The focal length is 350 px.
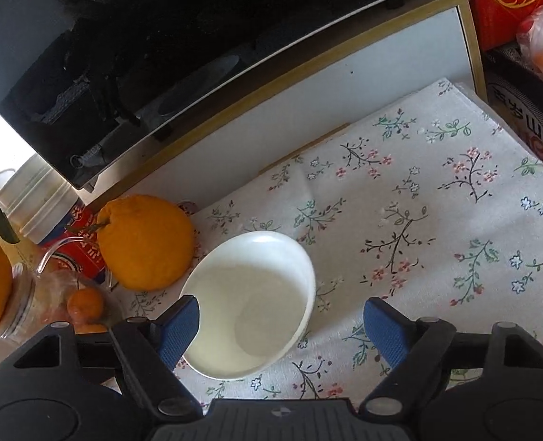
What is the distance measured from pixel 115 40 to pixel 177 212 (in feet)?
0.554

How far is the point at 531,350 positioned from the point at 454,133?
25.6 cm

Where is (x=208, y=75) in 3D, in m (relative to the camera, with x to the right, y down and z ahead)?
(-0.054, -0.121, 0.278)

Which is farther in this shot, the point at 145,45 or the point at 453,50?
the point at 453,50

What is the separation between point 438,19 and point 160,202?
344 millimetres

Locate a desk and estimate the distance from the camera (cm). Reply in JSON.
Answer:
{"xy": [448, 225], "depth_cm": 23.5}

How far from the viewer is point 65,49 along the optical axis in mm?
233

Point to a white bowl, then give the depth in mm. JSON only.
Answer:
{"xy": [252, 300], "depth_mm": 283}

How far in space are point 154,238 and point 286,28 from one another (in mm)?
214

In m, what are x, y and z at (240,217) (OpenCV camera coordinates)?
(-0.031, -0.003, 0.354)

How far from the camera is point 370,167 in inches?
12.12

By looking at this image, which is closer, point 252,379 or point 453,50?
point 252,379

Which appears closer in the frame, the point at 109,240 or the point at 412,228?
the point at 412,228

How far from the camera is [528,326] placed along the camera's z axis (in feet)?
0.537

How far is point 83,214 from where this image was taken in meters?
0.359

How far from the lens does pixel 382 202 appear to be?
279 mm

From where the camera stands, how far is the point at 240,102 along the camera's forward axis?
34.6cm

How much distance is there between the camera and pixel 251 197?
36.3 centimetres

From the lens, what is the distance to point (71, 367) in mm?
63
